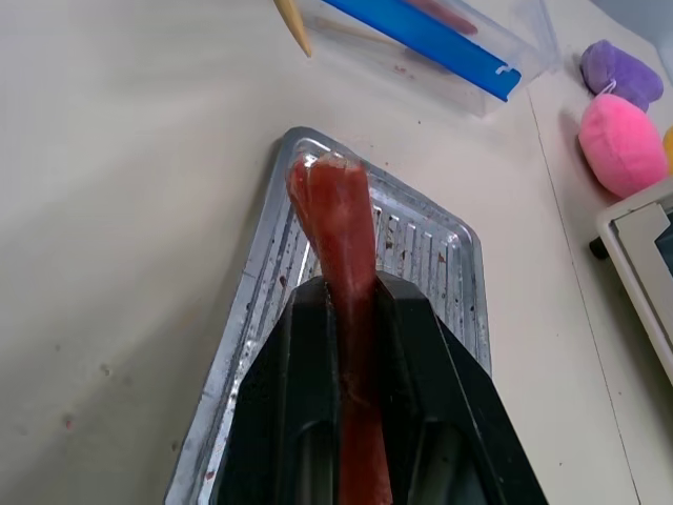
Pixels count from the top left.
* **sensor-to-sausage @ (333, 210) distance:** 83 millimetres.
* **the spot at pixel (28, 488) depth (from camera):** 115 millimetres.
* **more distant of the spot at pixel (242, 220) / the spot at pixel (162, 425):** The spot at pixel (242, 220).
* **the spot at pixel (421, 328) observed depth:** 68 millimetres.
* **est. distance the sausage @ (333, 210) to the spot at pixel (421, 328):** 29 millimetres.
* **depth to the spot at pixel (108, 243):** 153 millimetres.
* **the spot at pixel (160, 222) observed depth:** 166 millimetres.
